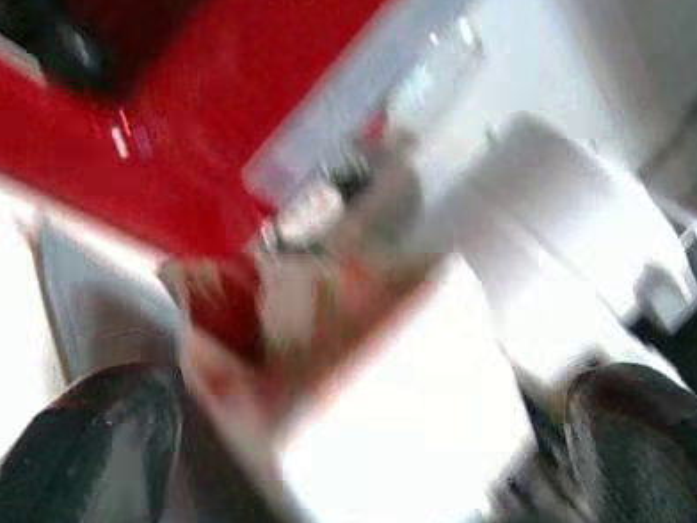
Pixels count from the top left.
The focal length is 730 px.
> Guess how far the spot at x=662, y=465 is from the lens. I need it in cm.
8 centimetres.
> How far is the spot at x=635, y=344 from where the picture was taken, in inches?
I'd estimate 25 inches.
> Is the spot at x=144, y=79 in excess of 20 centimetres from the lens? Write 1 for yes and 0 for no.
1
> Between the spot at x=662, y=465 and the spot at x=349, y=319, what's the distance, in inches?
Best guess: 4 inches.
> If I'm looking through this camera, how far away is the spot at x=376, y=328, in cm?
Around 16 centimetres.
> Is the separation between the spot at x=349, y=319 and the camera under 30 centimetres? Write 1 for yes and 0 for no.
1
